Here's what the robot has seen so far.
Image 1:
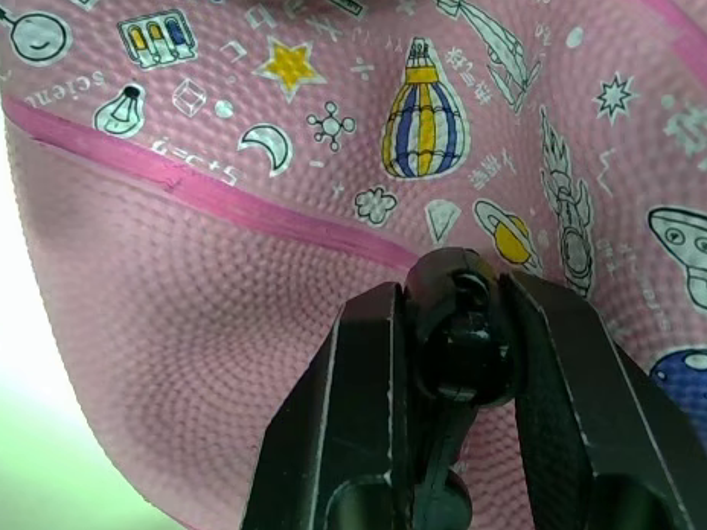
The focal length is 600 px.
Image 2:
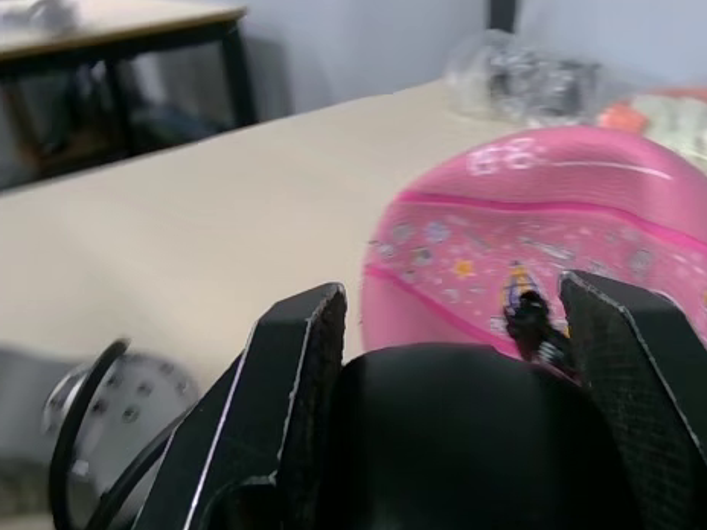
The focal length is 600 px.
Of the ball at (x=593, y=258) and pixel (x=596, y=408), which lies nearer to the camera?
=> pixel (x=596, y=408)
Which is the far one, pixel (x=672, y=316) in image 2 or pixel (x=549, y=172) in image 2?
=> Pixel (x=549, y=172) in image 2 is the more distant one.
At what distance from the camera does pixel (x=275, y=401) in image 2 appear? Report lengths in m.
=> 0.064 m, roughly.
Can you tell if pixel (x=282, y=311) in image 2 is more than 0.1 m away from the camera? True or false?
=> false
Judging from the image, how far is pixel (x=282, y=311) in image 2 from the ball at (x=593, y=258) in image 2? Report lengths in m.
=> They're about 0.173 m apart.
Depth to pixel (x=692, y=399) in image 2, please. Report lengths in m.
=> 0.059 m, roughly.
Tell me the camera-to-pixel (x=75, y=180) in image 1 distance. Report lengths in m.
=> The depth is 0.094 m.
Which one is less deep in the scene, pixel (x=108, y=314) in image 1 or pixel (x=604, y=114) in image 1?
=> Pixel (x=604, y=114) in image 1 is the nearer one.
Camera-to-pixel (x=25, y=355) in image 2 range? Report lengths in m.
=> About 0.243 m.
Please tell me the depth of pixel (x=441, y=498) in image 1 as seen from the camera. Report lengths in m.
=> About 0.093 m from the camera.
